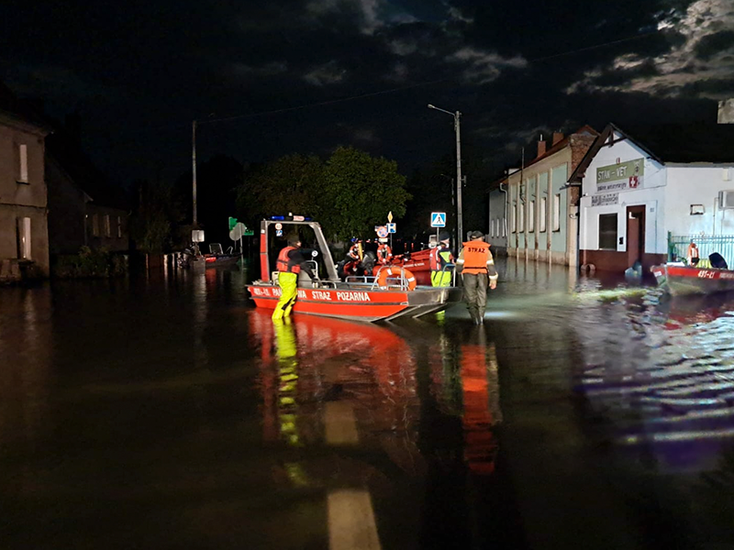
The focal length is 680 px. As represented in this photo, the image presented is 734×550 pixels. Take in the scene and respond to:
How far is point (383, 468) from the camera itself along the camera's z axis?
16.8 feet

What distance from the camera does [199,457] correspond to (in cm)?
546

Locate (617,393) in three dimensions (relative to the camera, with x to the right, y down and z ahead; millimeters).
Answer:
(2747, 1301, 7373)

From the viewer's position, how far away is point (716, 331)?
1176cm

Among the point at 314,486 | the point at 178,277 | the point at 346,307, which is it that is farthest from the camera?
the point at 178,277

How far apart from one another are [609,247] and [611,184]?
278 centimetres

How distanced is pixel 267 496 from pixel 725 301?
1524cm

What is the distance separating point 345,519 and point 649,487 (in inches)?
84.6

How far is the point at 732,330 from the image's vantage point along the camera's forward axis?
11.8 metres

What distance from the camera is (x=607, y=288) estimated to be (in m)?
21.2

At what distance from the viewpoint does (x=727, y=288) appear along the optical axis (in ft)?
58.8

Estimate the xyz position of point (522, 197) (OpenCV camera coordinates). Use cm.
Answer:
(1043, -520, 4523)

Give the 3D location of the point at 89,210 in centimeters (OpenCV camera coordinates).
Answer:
(-1623, -378, 3971)

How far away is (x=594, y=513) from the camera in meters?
4.29

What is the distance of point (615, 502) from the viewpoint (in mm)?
4451

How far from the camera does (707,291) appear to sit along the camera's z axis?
1779 centimetres

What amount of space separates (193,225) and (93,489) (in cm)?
4084

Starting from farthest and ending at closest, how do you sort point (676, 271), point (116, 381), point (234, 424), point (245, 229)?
point (245, 229) → point (676, 271) → point (116, 381) → point (234, 424)

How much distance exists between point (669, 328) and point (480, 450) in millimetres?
8082

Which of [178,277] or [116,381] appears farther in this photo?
[178,277]

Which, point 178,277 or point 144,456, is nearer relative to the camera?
point 144,456

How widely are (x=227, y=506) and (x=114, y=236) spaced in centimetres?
4258

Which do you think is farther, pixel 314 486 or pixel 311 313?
pixel 311 313
